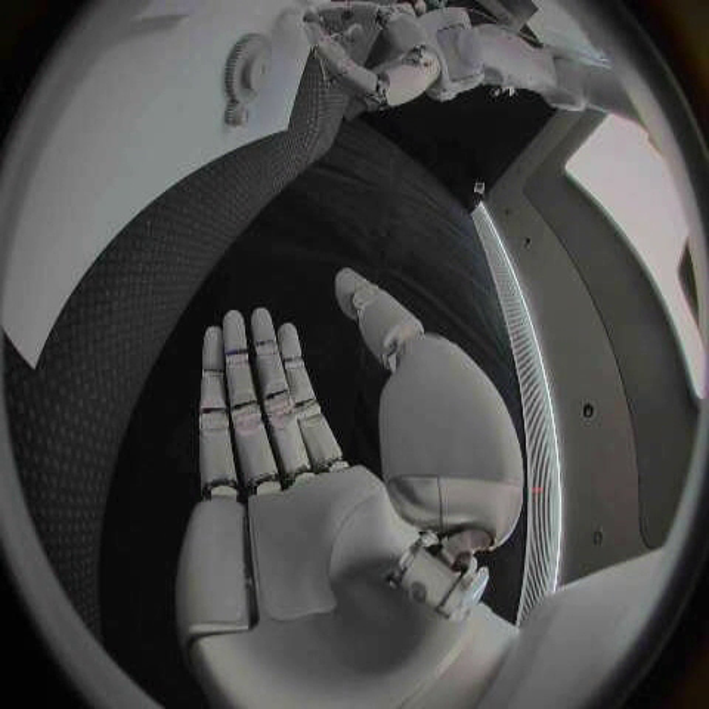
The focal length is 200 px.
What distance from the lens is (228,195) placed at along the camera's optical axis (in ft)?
0.631

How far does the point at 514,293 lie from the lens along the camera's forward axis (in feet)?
4.775

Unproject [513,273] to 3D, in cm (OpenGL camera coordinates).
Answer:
(160.1, 62.2, -148.6)

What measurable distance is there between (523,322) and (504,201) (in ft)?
4.335

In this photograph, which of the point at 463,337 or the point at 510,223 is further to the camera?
the point at 510,223

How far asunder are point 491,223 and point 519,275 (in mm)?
781

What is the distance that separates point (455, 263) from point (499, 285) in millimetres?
942

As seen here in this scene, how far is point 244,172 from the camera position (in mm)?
200

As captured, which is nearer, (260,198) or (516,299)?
(260,198)

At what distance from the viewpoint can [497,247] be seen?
5.683 feet

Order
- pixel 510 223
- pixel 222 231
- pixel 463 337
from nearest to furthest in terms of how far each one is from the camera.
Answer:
pixel 222 231 < pixel 463 337 < pixel 510 223

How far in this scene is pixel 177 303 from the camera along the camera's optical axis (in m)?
0.185

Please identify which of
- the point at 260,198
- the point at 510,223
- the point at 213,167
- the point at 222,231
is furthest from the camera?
the point at 510,223

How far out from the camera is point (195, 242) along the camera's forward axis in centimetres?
17.3

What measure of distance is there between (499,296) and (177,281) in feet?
7.406

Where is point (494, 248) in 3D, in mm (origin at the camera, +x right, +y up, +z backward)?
(1631, 944, -1765)

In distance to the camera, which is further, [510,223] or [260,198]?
[510,223]

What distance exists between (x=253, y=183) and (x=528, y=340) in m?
1.909

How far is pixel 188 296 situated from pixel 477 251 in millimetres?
2270

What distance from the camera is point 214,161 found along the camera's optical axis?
135 millimetres

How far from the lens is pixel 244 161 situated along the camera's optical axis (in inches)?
7.29

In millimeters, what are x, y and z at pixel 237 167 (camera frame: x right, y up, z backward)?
(-137, 182, -178)

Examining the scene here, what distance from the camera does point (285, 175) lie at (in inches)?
13.56
